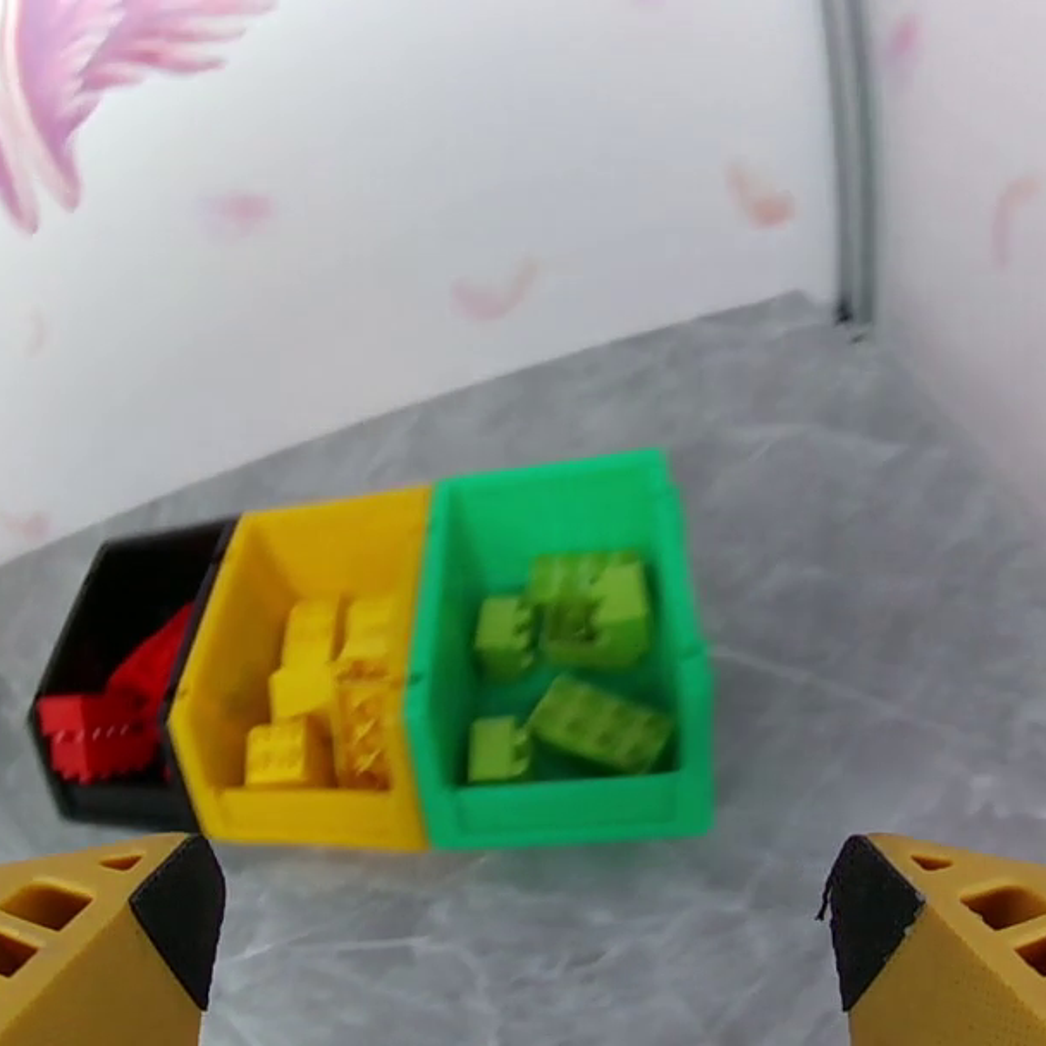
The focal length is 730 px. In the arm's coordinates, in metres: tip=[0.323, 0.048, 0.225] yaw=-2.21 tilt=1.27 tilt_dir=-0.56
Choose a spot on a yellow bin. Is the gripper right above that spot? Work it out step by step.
Yellow bin: pixel (355, 549)
Going straight down, the gripper lands at: (650, 1017)
Offset right in the image ≈ -0.138 m
Offset up in the image ≈ 0.248 m
Image right, in the arm's axes = (cos(yaw), sin(yaw)) = (cos(-2.21), sin(-2.21)) = (-0.597, -0.803)
Image up, in the arm's axes = (-sin(yaw), cos(yaw)) = (0.803, -0.597)
Move = offset right · image right + offset up · image up = -0.138 · (-0.597, -0.803) + 0.248 · (0.803, -0.597) = (0.282, -0.037) m
Target = tip + move = (0.323, 0.048) + (0.282, -0.037) = (0.605, 0.011) m
Distance to move = √(0.282² + (-0.037)²) = 0.284 m
Lined up (within 0.02 m)? 0.284 ≥ 0.02, so no
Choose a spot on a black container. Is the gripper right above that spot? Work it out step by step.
Black container: pixel (145, 575)
Going straight down, the gripper lands at: (650, 1017)
Offset right in the image ≈ -0.293 m
Offset up in the image ≈ 0.252 m
Image right, in the arm's axes = (cos(yaw), sin(yaw)) = (cos(-2.21), sin(-2.21)) = (-0.597, -0.803)
Image up, in the arm's axes = (-sin(yaw), cos(yaw)) = (0.803, -0.597)
Move = offset right · image right + offset up · image up = -0.293 · (-0.597, -0.803) + 0.252 · (0.803, -0.597) = (0.377, 0.085) m
Target = tip + move = (0.323, 0.048) + (0.377, 0.085) = (0.700, 0.133) m
Distance to move = √(0.377² + 0.085²) = 0.386 m
Lined up (within 0.02 m)? 0.386 ≥ 0.02, so no
